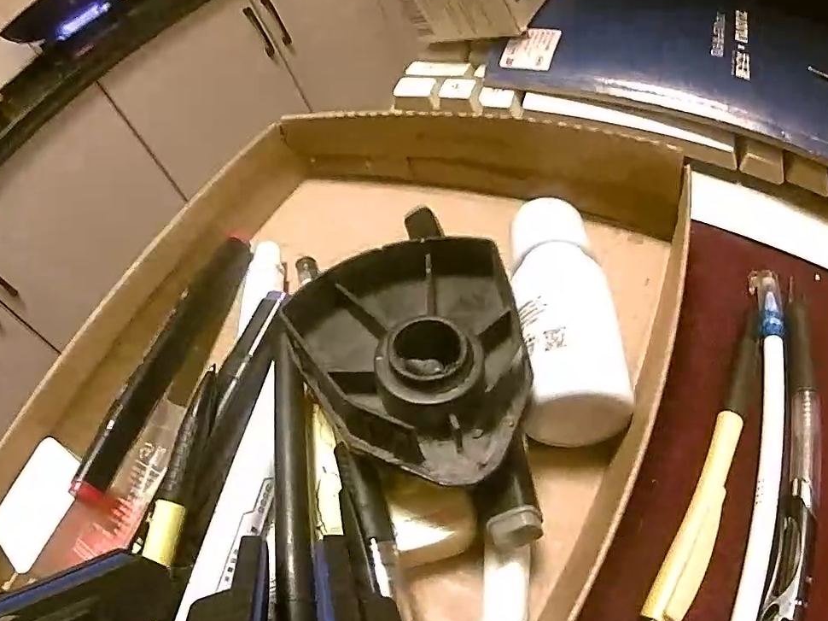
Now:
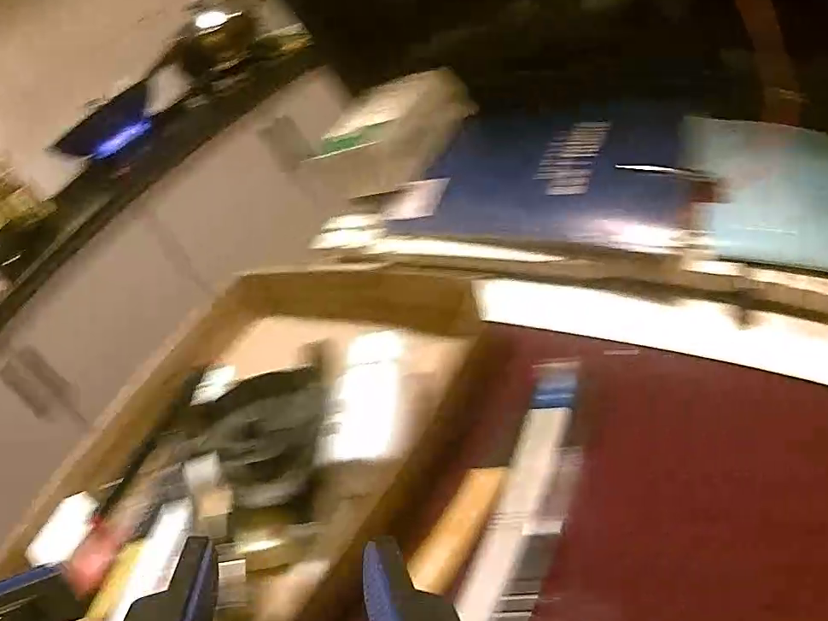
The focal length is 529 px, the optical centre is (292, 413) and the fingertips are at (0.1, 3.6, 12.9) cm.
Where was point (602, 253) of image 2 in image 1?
[786, 154]
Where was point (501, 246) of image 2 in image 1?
[654, 118]
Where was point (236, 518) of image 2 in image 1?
[377, 493]
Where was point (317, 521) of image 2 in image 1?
[520, 491]
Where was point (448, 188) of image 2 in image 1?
[562, 44]
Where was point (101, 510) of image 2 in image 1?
[98, 468]
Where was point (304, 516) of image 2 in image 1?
[504, 483]
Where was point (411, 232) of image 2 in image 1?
[527, 86]
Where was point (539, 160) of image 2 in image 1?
[680, 34]
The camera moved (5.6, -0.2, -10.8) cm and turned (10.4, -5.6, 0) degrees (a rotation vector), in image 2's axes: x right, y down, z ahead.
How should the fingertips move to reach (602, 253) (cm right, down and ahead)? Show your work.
Same point in image 1: (786, 154)
Lens distortion: too large to triangulate
Estimated depth ≈ 22.2 cm
Right of the camera ≈ 15.5 cm
Down from the camera ≈ -8.0 cm
From the fingertips = (right, down, depth) - fingertips = (15.5, -8.0, 22.2) - (0.1, 3.6, 12.9) = (15.4, -11.6, 9.3) cm
Is that point where the fingertips would close? no
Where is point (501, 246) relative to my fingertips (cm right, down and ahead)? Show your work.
Same point in image 1: (654, 118)
Lens distortion: too large to triangulate
Estimated depth ≈ 26.7 cm
Right of the camera ≈ 11.6 cm
Down from the camera ≈ -9.3 cm
From the fingertips = (right, down, depth) - fingertips = (11.6, -9.3, 26.7) - (0.1, 3.6, 12.9) = (11.5, -12.9, 13.8) cm
Is that point where the fingertips would close? no
